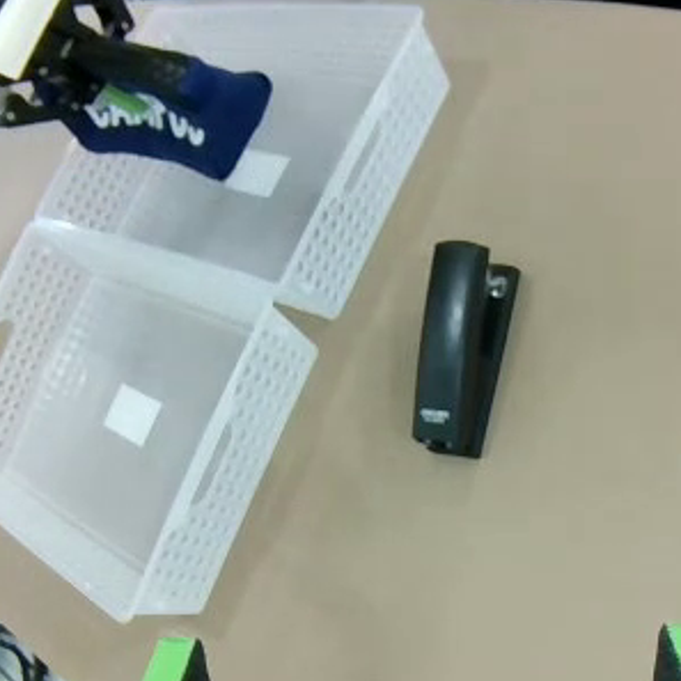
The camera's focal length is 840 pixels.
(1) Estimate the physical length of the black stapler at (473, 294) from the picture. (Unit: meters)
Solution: It's 0.116 meters long.
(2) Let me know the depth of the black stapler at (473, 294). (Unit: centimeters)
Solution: 44.9 centimeters or so.
